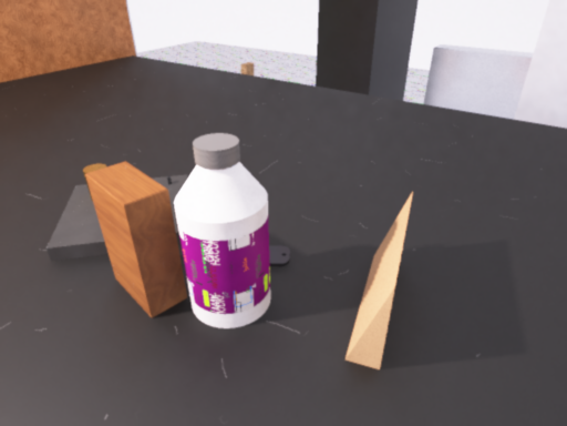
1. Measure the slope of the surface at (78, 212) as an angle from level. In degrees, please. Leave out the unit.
0
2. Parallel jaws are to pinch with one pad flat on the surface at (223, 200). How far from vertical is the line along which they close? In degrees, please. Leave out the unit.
54
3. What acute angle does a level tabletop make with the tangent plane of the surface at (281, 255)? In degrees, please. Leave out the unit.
1
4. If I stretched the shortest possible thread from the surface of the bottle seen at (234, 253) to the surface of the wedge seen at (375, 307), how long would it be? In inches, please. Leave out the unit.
2.7
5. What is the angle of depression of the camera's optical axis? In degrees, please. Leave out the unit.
32
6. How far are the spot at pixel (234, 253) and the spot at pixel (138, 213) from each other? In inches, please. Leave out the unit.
2.7
